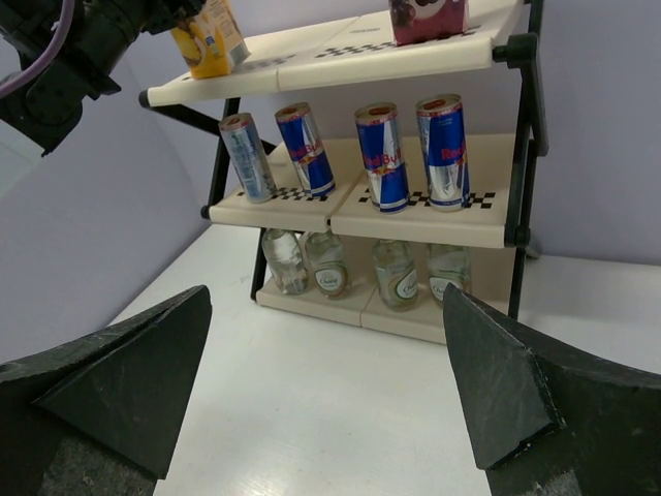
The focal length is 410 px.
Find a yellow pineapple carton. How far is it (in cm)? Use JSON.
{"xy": [210, 38], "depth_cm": 47.2}
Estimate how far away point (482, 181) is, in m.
0.55
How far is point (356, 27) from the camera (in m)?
0.55
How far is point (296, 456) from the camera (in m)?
0.55
